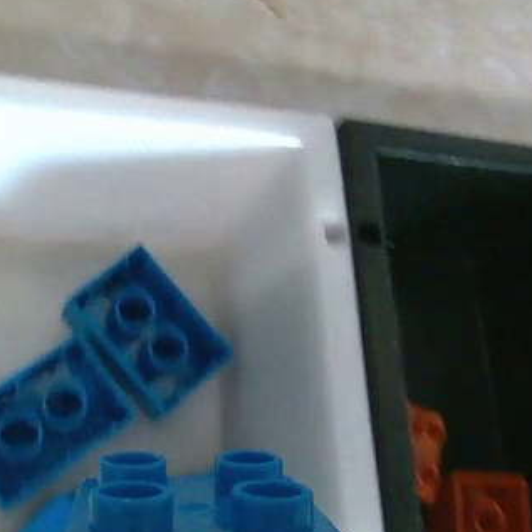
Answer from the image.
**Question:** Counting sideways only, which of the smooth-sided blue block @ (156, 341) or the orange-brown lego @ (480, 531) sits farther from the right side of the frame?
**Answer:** the smooth-sided blue block

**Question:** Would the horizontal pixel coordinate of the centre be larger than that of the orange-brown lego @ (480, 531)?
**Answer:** no

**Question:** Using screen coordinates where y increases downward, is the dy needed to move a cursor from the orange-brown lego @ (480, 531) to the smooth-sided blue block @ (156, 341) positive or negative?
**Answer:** negative

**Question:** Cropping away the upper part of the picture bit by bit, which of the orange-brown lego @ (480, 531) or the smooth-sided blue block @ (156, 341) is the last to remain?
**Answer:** the orange-brown lego

